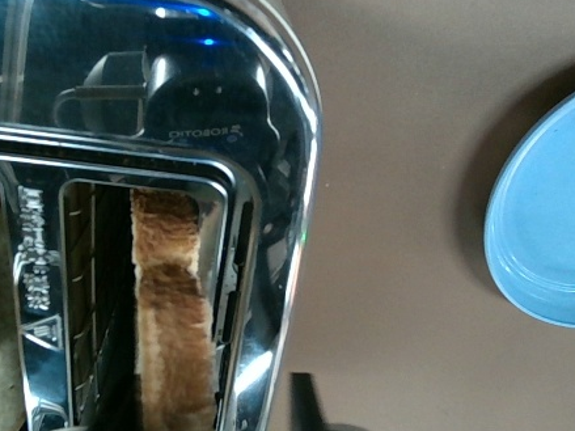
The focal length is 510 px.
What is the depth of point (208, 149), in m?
0.12
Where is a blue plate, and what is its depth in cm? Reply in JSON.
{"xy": [574, 223], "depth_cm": 34.2}
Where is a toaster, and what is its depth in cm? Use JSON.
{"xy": [79, 66], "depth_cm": 11.4}
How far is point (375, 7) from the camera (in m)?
0.28
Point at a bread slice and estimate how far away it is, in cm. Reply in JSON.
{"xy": [174, 366], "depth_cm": 11.3}
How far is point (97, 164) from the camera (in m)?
0.13
